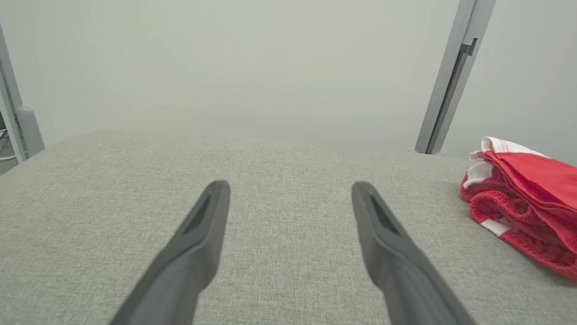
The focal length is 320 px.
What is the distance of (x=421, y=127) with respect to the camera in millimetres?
742

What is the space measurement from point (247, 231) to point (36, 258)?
0.160 metres

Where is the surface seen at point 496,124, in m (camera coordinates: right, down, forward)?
(0.482, -0.090, 0.724)

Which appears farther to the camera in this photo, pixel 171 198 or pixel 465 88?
pixel 465 88

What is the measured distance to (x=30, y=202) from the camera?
306mm

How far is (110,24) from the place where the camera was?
0.703 m

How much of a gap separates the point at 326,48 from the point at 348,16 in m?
0.075

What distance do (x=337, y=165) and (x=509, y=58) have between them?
1.722 feet

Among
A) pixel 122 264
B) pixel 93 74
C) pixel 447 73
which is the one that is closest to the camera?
pixel 122 264

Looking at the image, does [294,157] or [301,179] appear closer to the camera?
[301,179]

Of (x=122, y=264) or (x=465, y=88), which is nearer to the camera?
(x=122, y=264)

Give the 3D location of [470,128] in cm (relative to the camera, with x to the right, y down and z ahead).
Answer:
(42.8, -8.1, 73.8)

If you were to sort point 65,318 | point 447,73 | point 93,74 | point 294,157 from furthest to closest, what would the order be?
point 93,74
point 447,73
point 294,157
point 65,318

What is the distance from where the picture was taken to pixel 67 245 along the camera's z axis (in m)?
0.257

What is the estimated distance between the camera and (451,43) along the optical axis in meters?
0.651

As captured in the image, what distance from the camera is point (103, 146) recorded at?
42.0cm

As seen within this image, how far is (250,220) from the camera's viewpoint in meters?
0.289

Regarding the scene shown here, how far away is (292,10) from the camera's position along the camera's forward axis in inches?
25.60

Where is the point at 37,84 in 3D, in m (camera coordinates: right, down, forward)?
(-0.618, -0.194, 0.798)

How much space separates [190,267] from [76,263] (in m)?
0.219

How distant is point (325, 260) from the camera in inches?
9.93

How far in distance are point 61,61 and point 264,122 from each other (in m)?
0.493

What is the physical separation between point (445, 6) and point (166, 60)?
59.7cm
